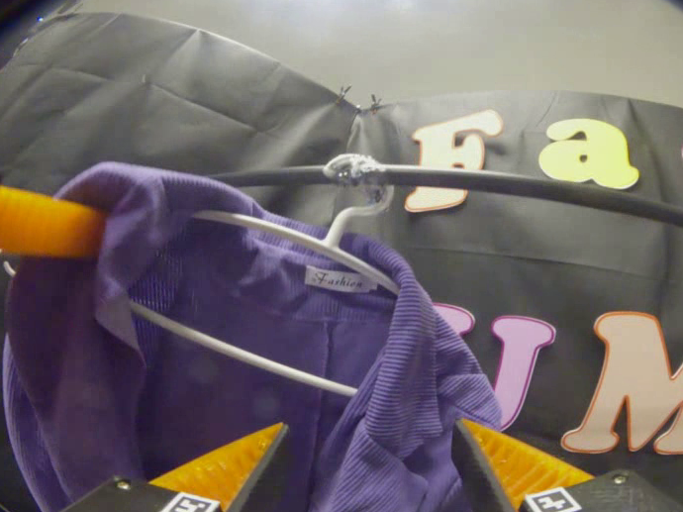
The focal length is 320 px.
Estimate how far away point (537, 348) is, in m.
0.496
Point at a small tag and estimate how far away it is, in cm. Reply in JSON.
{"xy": [343, 281], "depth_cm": 21.7}
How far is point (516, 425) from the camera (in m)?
0.498
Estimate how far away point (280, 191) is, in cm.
73.0
